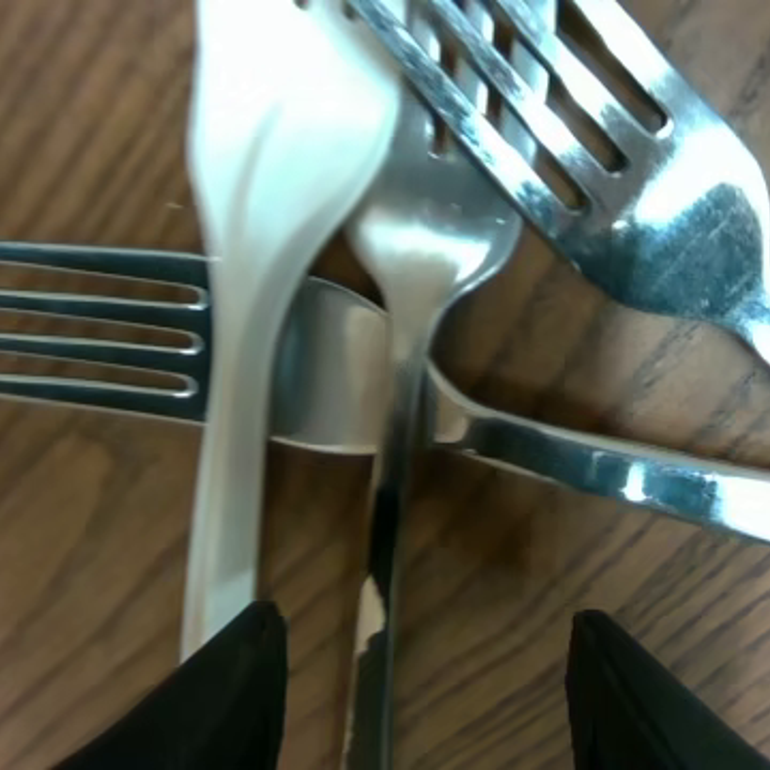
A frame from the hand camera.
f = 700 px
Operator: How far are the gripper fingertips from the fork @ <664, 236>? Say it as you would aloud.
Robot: six centimetres
